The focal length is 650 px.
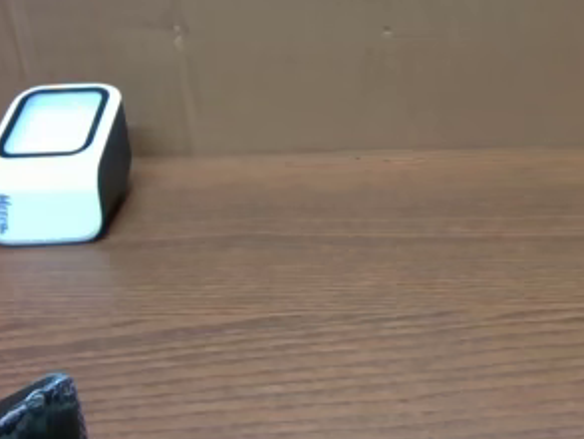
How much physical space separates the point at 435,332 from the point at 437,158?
0.26 metres

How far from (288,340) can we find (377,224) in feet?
0.48

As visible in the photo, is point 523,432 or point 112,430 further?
point 112,430

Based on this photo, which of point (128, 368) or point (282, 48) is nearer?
point (128, 368)

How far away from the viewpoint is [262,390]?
1.193ft

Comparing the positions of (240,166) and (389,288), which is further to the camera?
(240,166)

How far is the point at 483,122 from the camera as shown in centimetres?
61.7

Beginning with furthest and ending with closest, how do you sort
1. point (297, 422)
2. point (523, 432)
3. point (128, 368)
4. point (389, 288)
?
point (389, 288), point (128, 368), point (297, 422), point (523, 432)

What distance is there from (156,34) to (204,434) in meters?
0.40

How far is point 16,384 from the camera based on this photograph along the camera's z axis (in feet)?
1.28

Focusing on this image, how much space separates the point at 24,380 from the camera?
0.39 m

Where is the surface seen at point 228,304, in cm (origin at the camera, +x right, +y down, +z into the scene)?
(-3.9, 5.5, 43.8)

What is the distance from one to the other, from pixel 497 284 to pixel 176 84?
369 mm

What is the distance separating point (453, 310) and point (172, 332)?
0.17m

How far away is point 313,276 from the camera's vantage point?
0.46 meters

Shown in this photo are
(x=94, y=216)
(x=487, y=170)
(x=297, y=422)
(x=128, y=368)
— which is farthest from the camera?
(x=487, y=170)

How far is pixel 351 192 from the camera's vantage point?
562 mm

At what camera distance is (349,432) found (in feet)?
1.08

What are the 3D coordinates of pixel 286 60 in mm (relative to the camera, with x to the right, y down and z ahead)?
(-4, -150, 611)

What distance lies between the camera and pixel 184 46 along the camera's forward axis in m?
0.62

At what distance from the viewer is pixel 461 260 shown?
455 mm

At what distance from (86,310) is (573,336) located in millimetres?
308

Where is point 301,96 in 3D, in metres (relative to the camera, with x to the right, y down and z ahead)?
(0.011, -0.119, 0.627)
